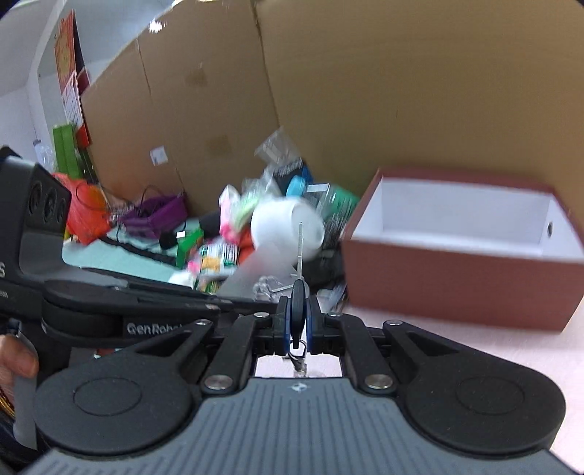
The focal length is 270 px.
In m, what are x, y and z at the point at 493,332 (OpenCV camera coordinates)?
(0.224, 0.110, 0.241)

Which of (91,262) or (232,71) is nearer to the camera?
(232,71)

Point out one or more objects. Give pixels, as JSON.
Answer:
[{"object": "black-headed key", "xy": [299, 289]}]

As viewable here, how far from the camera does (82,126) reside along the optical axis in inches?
31.97

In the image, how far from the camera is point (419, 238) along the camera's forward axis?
0.424 meters

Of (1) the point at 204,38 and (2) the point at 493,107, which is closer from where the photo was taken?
(2) the point at 493,107

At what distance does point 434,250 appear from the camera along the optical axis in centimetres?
22.7

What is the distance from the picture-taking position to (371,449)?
36 millimetres

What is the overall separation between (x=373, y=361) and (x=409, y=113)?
385mm

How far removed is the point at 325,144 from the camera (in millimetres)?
447

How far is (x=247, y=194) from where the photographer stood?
0.388 meters

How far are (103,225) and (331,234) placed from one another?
882 millimetres

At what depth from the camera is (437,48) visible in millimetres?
273

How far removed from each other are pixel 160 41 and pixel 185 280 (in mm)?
548

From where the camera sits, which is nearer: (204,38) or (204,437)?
(204,437)

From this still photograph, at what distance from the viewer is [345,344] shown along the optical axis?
0.076 m

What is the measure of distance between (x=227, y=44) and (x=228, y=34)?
2.0 centimetres

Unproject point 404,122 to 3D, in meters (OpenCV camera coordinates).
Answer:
(0.157, -0.171, 0.361)
